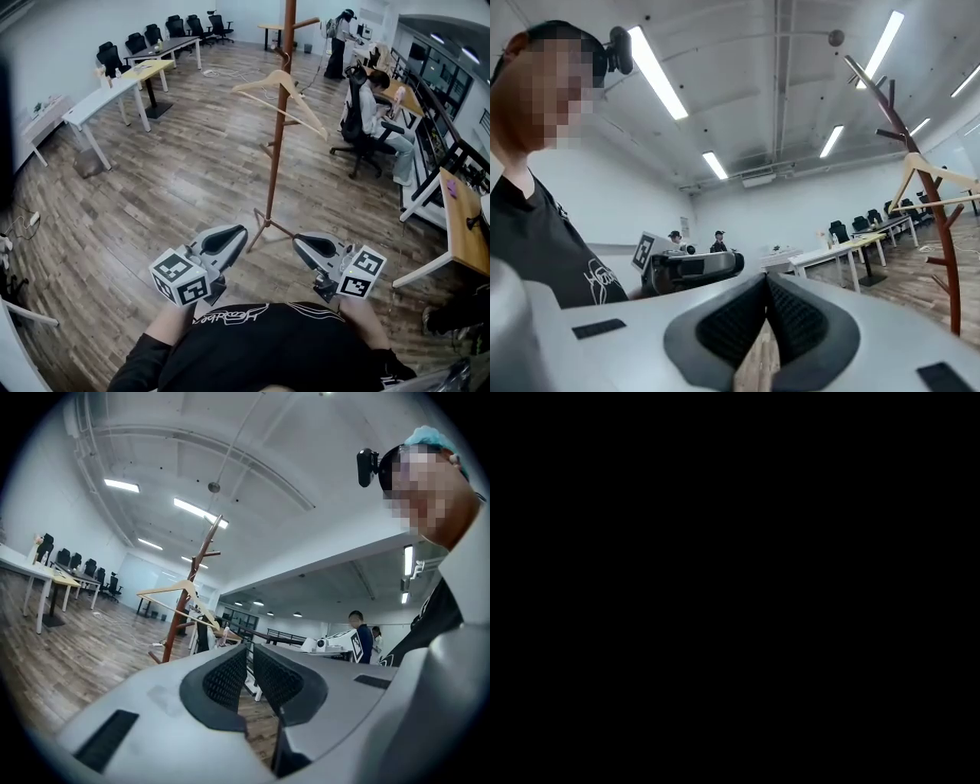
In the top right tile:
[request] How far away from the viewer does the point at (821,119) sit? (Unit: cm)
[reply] About 323.6 cm.
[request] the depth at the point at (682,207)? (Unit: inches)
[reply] About 174.6 in.
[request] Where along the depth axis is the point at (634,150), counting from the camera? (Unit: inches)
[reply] About 112.6 in.
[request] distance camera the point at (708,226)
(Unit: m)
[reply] About 4.780 m.
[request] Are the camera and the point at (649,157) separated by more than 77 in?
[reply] Yep.
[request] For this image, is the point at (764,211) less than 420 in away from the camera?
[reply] Yep.
